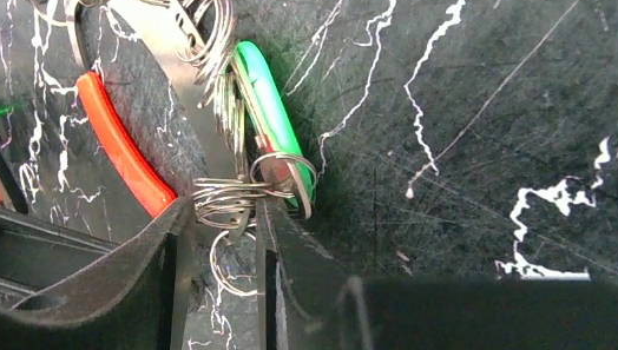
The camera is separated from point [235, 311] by 195 millimeters.
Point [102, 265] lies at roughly 90 millimeters from the camera.
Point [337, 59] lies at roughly 126 millimeters from the camera.
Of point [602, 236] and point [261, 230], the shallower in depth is point [602, 236].
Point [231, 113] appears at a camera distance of 152 millimeters.
